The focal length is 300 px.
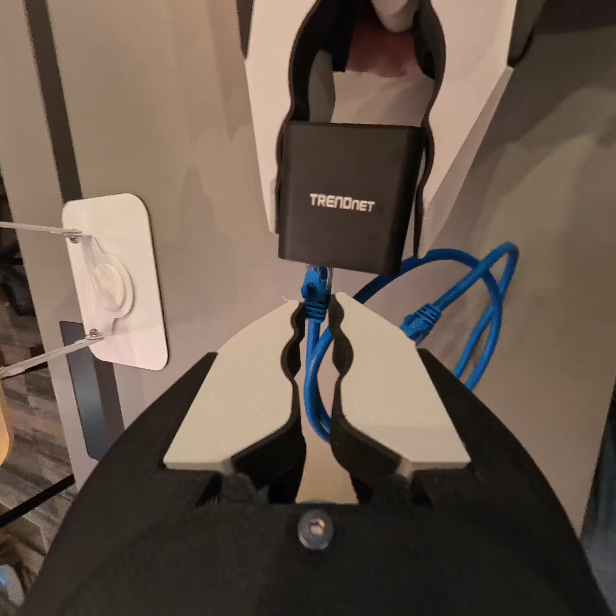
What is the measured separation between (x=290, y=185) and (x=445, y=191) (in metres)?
0.06

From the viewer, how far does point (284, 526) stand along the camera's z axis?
47 mm

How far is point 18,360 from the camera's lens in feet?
6.80

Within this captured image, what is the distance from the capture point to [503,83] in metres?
0.10

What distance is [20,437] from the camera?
228.7 centimetres

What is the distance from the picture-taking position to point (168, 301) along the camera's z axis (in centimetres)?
38.4

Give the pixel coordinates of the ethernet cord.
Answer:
(315, 294)

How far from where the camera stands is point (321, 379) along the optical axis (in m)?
0.31

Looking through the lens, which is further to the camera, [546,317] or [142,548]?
[546,317]

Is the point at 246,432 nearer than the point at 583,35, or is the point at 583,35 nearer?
the point at 246,432

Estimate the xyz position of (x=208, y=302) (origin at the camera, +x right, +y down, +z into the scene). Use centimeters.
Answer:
(-11.7, -0.4, 35.7)

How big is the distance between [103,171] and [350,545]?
48.0cm

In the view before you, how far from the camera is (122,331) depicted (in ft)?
1.40

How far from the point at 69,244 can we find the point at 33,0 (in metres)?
0.28

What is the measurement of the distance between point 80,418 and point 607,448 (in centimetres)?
72.4

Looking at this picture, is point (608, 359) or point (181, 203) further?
point (181, 203)

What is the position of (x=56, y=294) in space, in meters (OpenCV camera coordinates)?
(-0.397, -0.018, 0.487)

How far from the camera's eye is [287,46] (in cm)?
11.2
